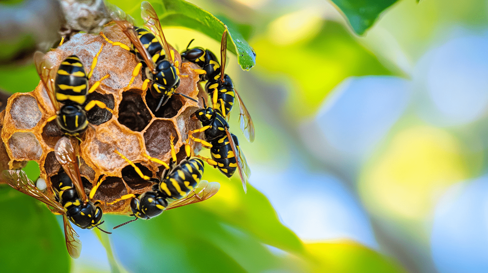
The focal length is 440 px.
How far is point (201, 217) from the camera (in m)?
0.07
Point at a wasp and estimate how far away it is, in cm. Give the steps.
Position in the image: (221, 84)
Edges: (192, 40), (252, 141)
Size in pixels = √((252 − 192)² + (141 − 40)²) = 117 px
Physical size ≈ 1.6 cm
Distance = focal length × physical size ÷ size in pixels = 440 × 1.6 ÷ 117 = 6.0 cm
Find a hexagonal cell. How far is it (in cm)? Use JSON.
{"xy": [133, 111], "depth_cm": 5.4}
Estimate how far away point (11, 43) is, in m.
0.05
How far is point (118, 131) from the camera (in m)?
0.05
